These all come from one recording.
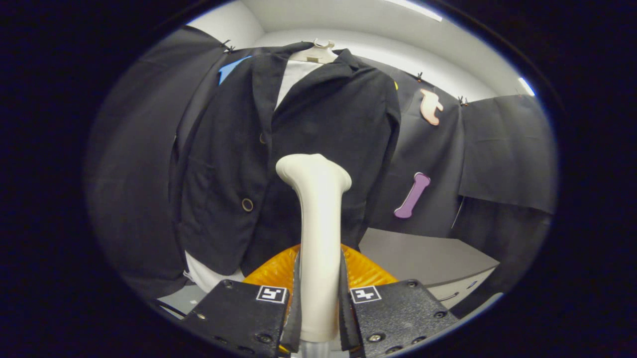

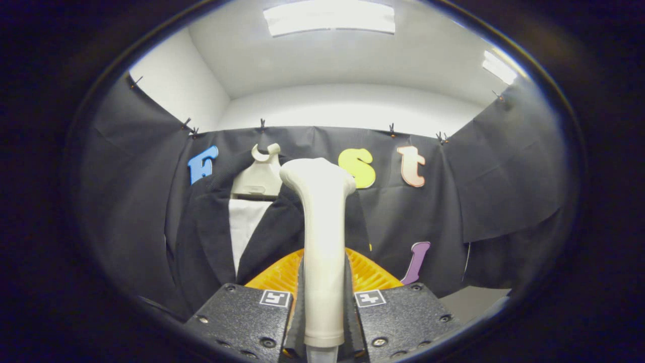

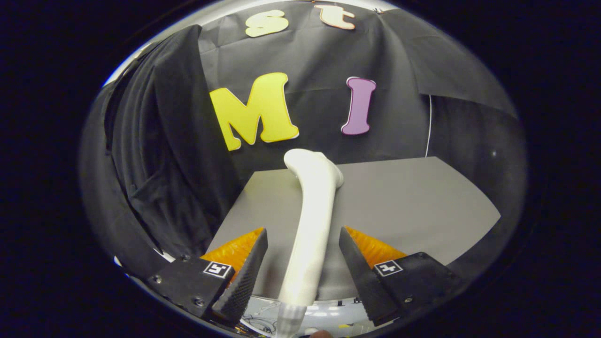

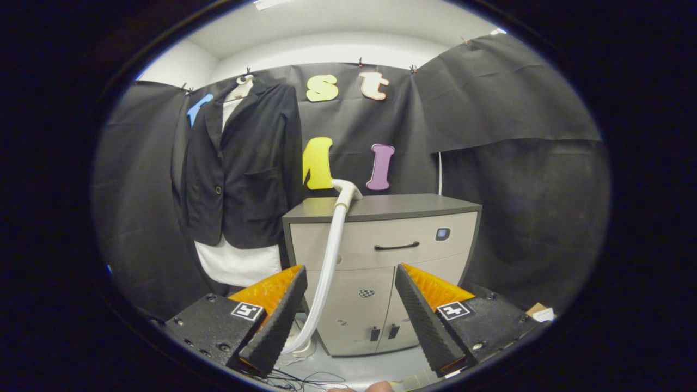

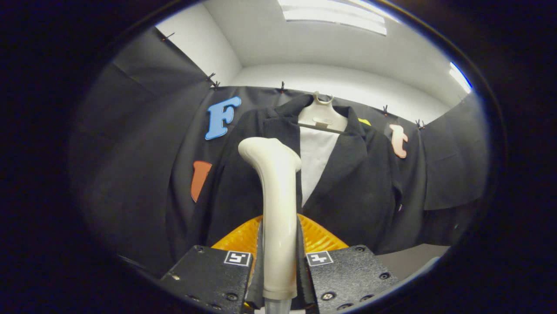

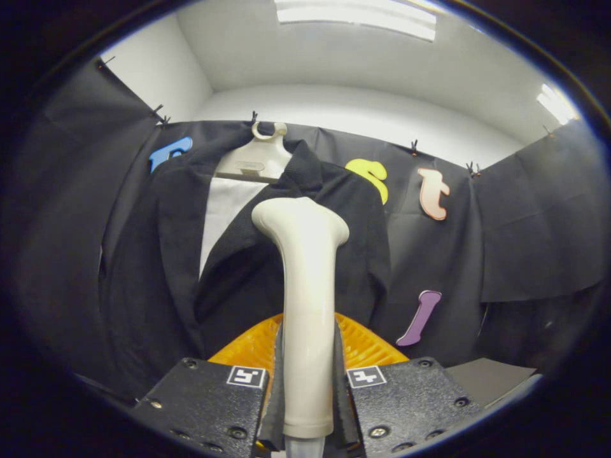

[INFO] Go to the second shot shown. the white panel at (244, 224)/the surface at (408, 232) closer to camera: the white panel at (244, 224)
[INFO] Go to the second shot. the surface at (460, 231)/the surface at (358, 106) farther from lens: the surface at (358, 106)
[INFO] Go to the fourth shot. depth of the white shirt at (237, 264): 39.8 cm
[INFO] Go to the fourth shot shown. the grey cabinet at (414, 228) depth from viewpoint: 39.2 cm
